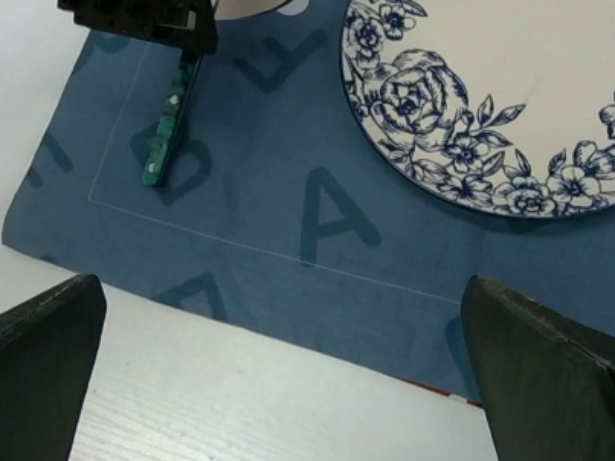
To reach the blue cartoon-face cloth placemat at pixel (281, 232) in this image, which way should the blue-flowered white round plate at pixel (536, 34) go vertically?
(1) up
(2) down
2

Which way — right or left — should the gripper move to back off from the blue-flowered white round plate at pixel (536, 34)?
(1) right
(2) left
2

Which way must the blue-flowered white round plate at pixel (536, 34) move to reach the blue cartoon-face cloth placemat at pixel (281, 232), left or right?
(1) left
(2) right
1

